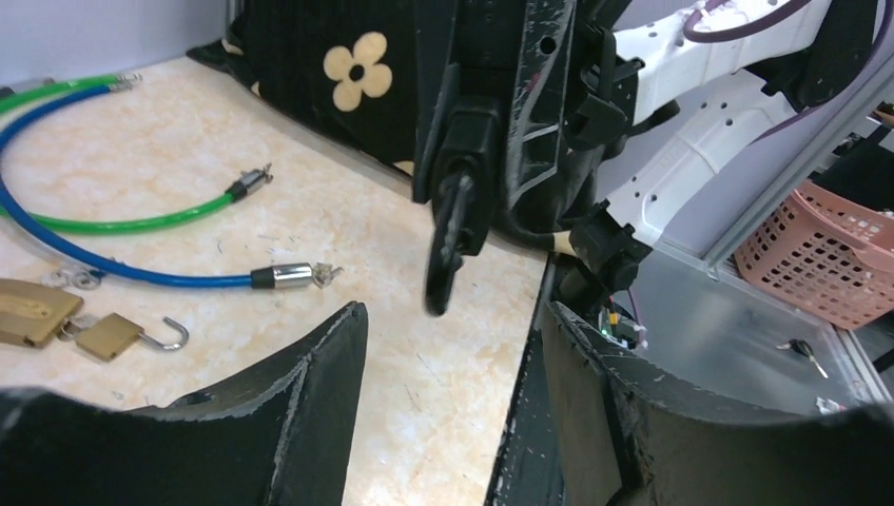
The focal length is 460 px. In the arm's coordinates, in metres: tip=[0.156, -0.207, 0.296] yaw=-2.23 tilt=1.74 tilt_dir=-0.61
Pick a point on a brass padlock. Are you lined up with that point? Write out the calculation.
Brass padlock: at (38, 306)
Spot straight below the gripper: below the picture
Error right in the picture ≈ -0.287 m
Error up in the picture ≈ 0.158 m
Picture right, in the arm's axes = (cos(yaw), sin(yaw)) = (cos(-2.23), sin(-2.23)) = (-0.612, -0.790)
Picture up, in the arm's axes = (-sin(yaw), cos(yaw)) = (0.790, -0.612)
Move = error right × picture right + error up × picture up = -0.287 × (-0.612, -0.790) + 0.158 × (0.790, -0.612) = (0.300, 0.130) m
Target = tip + move = (0.156, -0.207) + (0.300, 0.130) = (0.456, -0.077) m
Distance to move = √(0.300² + 0.130²) = 0.327 m
Lined up (within 0.02 m)? 0.327 ≥ 0.02, so no
